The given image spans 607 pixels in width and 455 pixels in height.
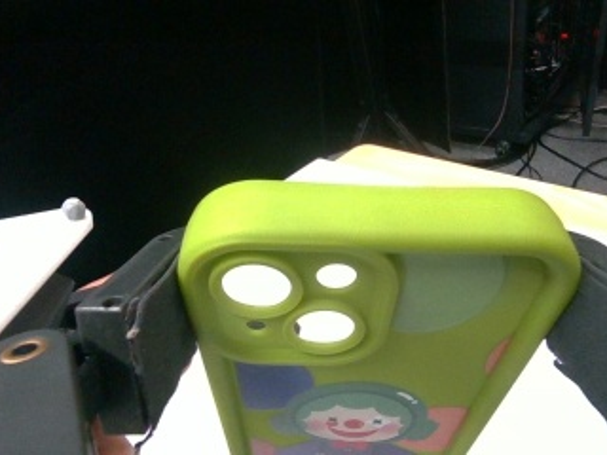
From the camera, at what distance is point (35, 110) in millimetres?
882

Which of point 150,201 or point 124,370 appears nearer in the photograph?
point 124,370

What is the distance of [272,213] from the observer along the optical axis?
0.07m

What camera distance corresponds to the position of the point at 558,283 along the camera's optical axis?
0.07 metres

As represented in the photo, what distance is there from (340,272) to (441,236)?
0.061 feet

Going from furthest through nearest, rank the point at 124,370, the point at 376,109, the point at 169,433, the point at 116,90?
the point at 376,109 → the point at 116,90 → the point at 169,433 → the point at 124,370

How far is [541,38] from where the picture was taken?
1.61 m

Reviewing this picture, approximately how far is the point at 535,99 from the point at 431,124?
0.46 m

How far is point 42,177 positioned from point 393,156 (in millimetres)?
767

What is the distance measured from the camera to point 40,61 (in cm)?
86.5

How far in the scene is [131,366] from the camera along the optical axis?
6.7 centimetres

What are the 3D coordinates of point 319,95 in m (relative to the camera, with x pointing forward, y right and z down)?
(1.483, 0.061, -0.475)

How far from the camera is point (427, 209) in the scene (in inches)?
2.80

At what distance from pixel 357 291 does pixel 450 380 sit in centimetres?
3.7

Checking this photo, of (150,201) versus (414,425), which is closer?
(414,425)

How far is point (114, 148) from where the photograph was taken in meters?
1.02

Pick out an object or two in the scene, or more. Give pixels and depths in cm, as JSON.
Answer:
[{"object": "case", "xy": [380, 236], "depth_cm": 6.8}]

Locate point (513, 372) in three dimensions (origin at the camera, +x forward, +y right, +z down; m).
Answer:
(0.089, 0.047, 0.032)
